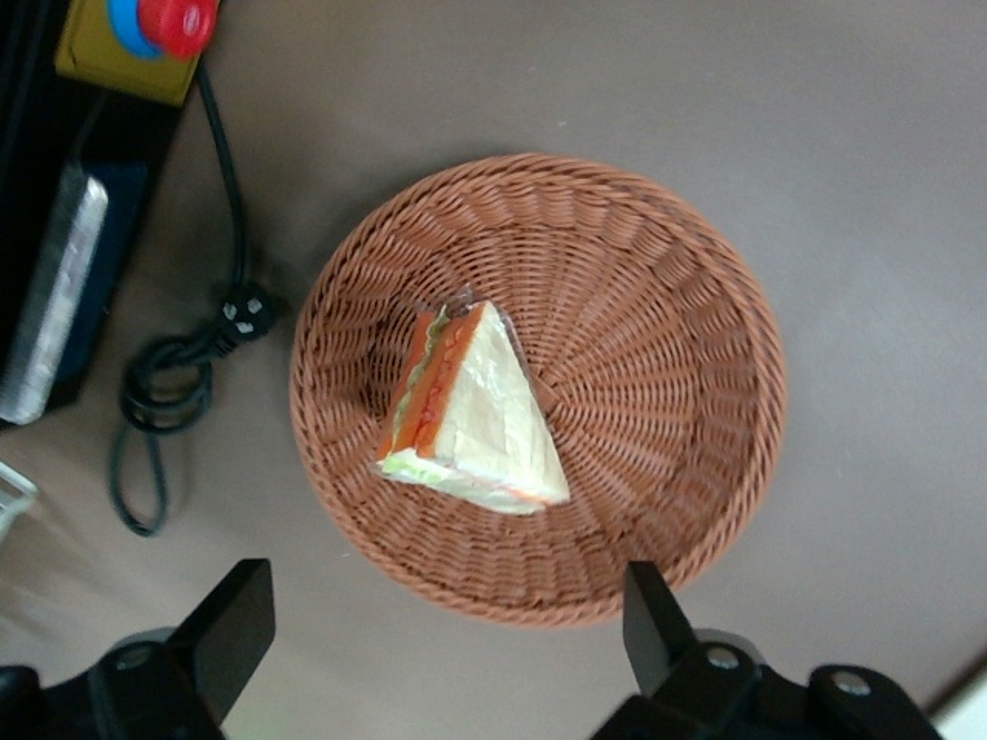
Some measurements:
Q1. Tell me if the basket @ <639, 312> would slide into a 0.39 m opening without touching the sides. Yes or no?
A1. yes

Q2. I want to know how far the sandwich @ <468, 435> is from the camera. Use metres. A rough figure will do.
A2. 0.30 m

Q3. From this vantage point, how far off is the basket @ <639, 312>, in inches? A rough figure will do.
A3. 15 in

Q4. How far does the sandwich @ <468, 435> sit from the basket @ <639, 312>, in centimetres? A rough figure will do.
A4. 14 cm

